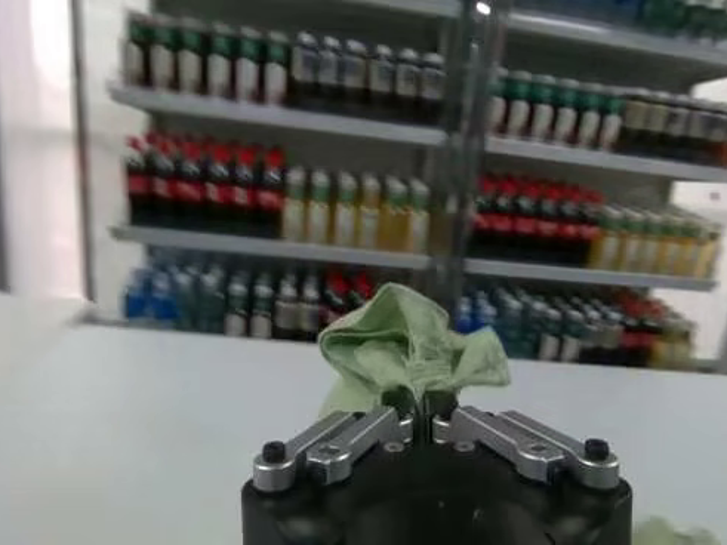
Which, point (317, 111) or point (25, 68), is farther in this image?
point (25, 68)

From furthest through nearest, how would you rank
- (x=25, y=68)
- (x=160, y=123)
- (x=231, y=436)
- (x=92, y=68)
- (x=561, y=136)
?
(x=25, y=68) → (x=160, y=123) → (x=561, y=136) → (x=92, y=68) → (x=231, y=436)

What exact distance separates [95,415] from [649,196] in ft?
6.42

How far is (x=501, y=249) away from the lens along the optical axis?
58.65 inches

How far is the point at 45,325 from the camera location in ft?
2.02

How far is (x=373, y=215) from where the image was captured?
1410 mm

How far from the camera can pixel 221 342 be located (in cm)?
62.3

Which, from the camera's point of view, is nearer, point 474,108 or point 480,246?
point 474,108

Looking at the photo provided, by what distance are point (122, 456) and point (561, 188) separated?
1.47 metres

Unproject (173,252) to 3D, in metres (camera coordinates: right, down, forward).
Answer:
(-0.616, -0.065, 1.623)

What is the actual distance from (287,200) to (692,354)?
1449mm

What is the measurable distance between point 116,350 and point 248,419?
8.01 inches

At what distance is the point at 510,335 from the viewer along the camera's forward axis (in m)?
1.54

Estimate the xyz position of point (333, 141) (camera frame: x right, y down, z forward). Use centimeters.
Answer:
(-9.7, -44.1, 165.1)

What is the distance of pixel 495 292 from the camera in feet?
5.35

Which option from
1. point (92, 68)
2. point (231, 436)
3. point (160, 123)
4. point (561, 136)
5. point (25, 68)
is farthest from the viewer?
point (25, 68)

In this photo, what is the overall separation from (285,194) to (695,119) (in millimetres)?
1259

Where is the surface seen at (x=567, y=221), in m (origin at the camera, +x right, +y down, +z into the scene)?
(0.634, -0.158, 1.468)

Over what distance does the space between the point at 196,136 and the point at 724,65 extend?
5.316 feet

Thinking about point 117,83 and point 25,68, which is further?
point 25,68

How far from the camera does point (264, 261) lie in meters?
1.66

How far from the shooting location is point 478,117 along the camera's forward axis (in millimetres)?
1252

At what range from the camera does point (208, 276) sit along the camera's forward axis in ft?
4.77
